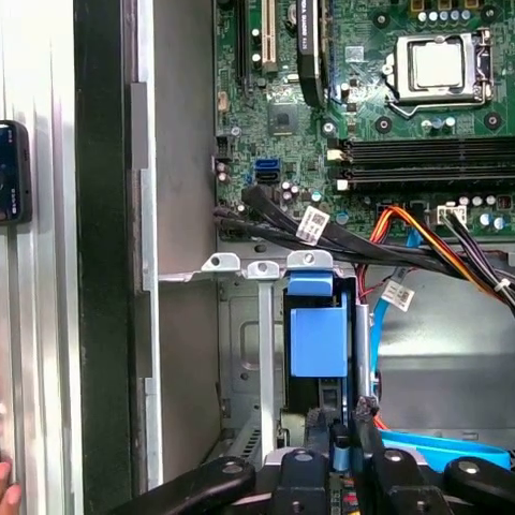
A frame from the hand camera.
Prompt: A puck slides from the CPU socket horizontally toward the right border of the image. Will it go over the image's central vertical line?
[A] no
[B] yes
Response: [A]

Prompt: If this photo were mirrored left to right, would the CPU socket end up on the left half?
[A] no
[B] yes
Response: [B]

